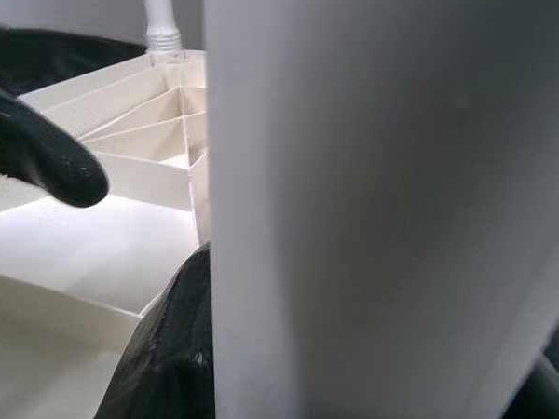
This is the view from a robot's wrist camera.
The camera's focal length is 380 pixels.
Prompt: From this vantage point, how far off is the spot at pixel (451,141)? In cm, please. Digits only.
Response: 5.0

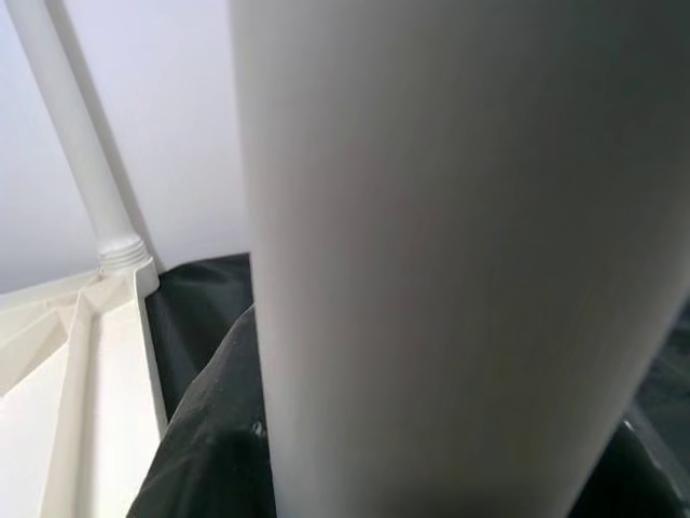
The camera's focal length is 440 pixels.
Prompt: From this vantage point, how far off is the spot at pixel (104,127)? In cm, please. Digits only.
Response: 56.4

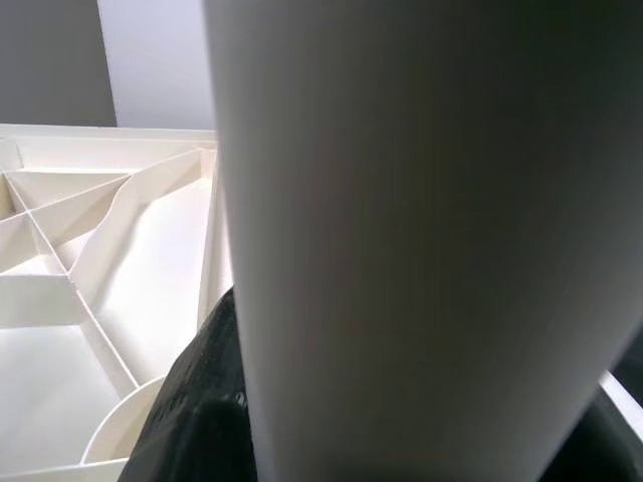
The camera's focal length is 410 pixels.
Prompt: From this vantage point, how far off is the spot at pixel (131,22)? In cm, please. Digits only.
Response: 43.1

